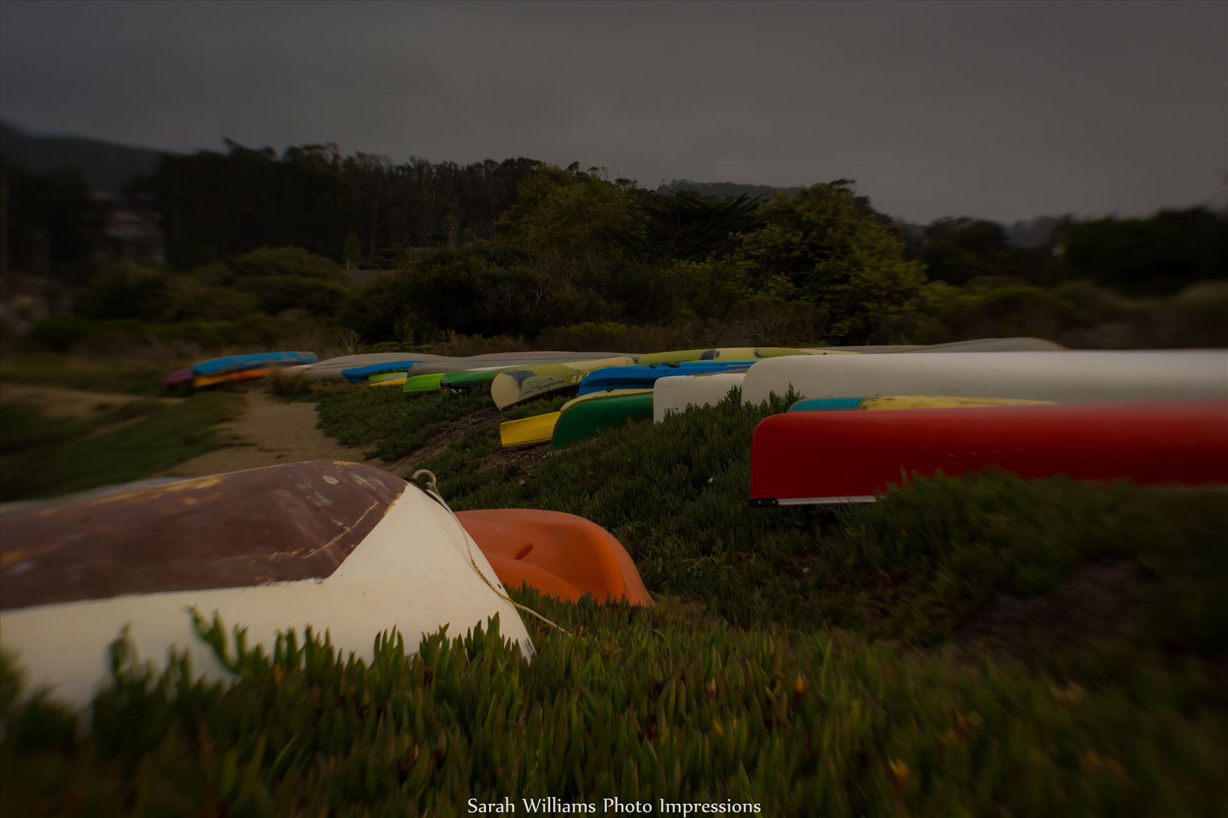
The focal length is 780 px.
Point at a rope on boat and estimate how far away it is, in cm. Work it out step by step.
Position in the image: (468, 545)
Edges: (414, 472), (568, 635)
Apparent size = sqrt((568 - 414)**2 + (635 - 472)**2) = 224 px
Real size ~ 55.9 cm
Depth = focal length * real size / apparent size = 780 * 55.9 / 224 = 194.7 cm
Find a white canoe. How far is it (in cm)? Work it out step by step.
Position in the image: (722, 382)
Edges: (652, 397), (1061, 345)
Apparent size = sqrt((1061 - 652)**2 + (397 - 345)**2) = 412 px
Real size ~ 228.6 cm
Depth = focal length * real size / apparent size = 780 * 228.6 / 412 = 432.8 cm
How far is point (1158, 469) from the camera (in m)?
1.92
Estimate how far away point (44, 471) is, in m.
1.01
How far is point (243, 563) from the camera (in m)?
1.28
